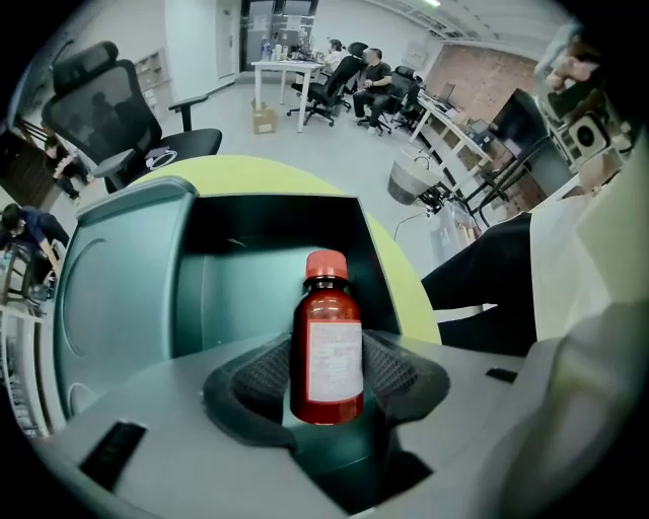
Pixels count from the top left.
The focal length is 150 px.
is the point at (462, 212) closer than 80 inches to the camera
Format: JSON
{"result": true}
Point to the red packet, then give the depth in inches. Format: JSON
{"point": null, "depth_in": null}
Where in the image can you see a small red-brown bottle? Format: JSON
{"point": [328, 350]}
For this image, determine the depth of the point at (379, 161). [inches] Format: JSON
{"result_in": 60.3}
